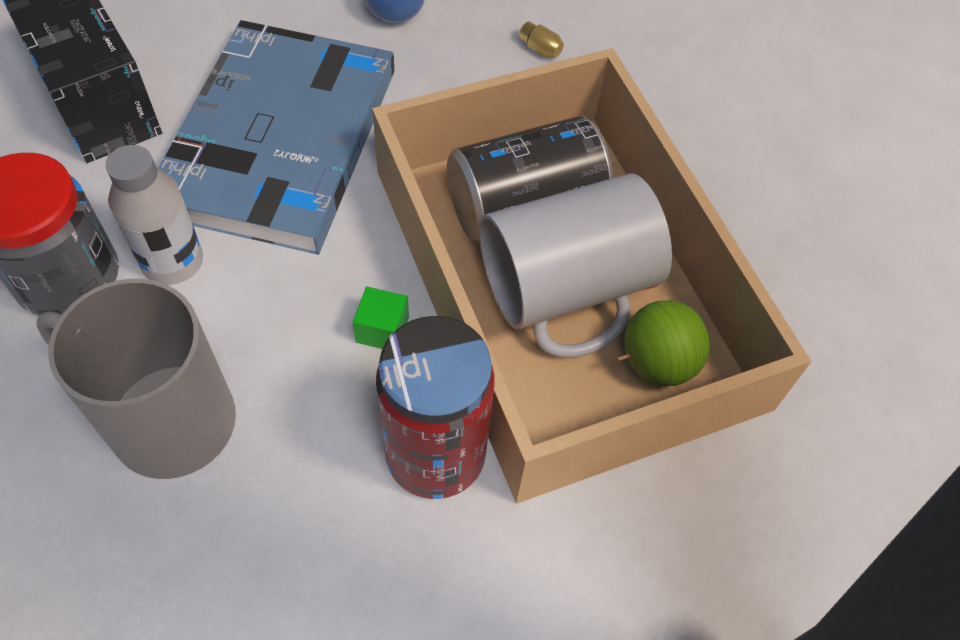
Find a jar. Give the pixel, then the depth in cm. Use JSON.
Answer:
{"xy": [435, 405], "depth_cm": 49.5}

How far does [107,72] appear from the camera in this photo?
0.683 m

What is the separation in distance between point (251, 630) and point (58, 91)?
16.27 inches

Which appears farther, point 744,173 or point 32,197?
point 744,173

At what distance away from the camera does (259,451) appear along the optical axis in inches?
24.41

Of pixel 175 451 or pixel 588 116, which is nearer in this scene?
pixel 175 451

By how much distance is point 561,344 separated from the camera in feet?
2.149

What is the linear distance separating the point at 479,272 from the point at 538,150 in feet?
0.337

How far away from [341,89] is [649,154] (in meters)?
0.261

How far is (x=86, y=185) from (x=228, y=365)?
20.8cm

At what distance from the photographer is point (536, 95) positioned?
72.7 cm

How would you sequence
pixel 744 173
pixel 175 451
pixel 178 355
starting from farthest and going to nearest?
pixel 744 173 > pixel 178 355 > pixel 175 451

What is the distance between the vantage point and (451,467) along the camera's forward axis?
1.830 ft

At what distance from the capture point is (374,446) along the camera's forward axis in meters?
0.625

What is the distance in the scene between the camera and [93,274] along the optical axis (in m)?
0.647

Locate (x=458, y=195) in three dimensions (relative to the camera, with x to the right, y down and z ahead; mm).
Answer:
(-16, -95, 693)

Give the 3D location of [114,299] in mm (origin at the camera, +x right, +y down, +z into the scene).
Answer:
(-224, -13, 560)

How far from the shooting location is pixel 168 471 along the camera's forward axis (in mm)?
597

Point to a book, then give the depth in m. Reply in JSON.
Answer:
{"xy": [277, 134], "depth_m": 0.733}
